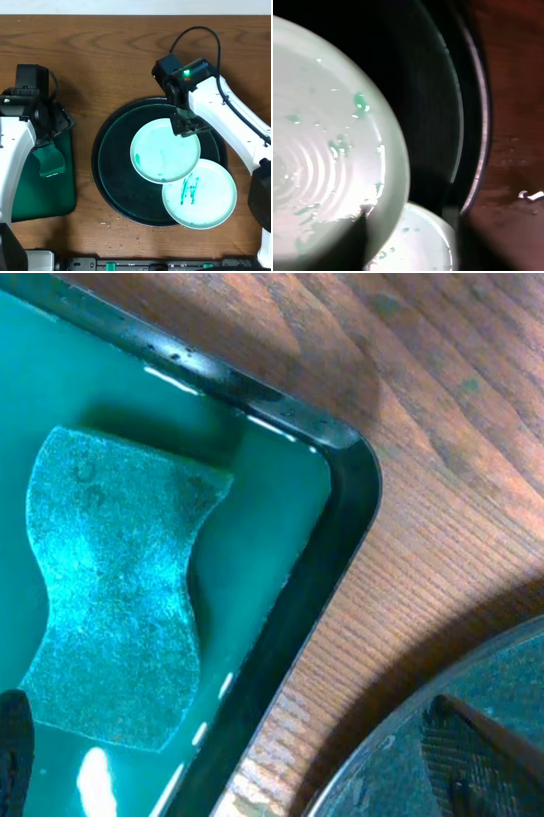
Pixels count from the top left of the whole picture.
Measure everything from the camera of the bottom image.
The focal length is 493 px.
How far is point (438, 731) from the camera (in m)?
0.090
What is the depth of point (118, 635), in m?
0.185
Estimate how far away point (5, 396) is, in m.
0.191
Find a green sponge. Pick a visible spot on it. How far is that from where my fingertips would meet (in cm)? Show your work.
Where the fingertips would meet: pixel (222, 719), depth ≈ 9.5 cm
Green sponge: pixel (112, 581), depth ≈ 18.2 cm
Forward = object depth - fingertip depth = 18.2 - 9.5 = 8.7 cm
Right of the fingertips ≈ -4.2 cm
Down from the fingertips ≈ -2.0 cm
Total distance = sqrt(forward^2 + right^2 + down^2) = sqrt(8.7^2 + (-4.2)^2 + (-2.0)^2) = 9.9 cm
